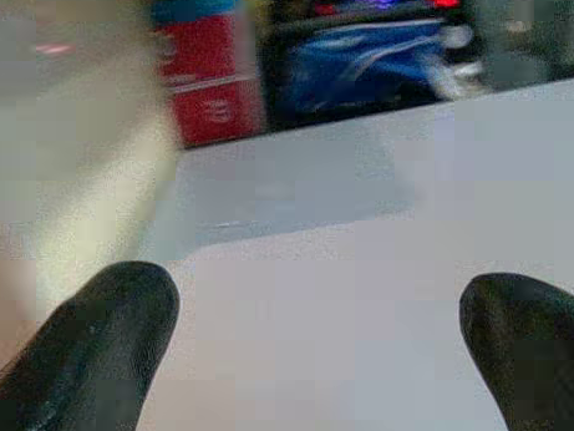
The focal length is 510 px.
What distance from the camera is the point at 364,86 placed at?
0.936 meters

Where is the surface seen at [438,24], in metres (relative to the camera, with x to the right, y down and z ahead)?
(0.277, -0.349, 0.945)

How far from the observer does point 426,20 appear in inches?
37.63

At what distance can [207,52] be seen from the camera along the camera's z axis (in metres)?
0.884

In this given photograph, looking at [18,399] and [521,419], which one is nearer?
[18,399]

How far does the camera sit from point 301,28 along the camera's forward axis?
98.1 cm

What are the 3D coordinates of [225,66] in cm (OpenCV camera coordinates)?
(-10.6, -25.8, 89.3)

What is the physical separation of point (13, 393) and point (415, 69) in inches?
36.78

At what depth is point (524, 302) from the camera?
0.274ft

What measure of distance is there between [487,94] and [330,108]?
0.276 meters

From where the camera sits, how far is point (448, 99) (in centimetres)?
90.8

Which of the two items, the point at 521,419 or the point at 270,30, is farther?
the point at 270,30

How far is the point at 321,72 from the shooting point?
94.5cm

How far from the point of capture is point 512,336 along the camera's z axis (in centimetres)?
8.6

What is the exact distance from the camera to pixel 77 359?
0.065 m

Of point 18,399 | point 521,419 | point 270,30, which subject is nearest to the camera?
point 18,399

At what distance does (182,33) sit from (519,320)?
2.893 ft

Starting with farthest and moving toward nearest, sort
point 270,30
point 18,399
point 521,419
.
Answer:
point 270,30
point 521,419
point 18,399

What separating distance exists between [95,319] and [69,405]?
0.015 m

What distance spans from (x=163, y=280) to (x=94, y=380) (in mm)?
31

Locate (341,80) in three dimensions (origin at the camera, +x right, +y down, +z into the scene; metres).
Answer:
(0.100, -0.246, 0.939)
